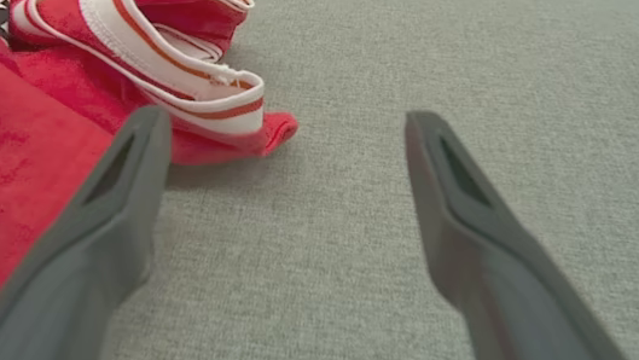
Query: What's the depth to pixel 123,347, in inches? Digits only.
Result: 7.5
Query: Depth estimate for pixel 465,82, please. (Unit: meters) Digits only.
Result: 0.297
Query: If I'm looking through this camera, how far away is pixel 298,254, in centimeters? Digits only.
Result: 21.7
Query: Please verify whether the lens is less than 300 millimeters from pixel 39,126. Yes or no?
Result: yes
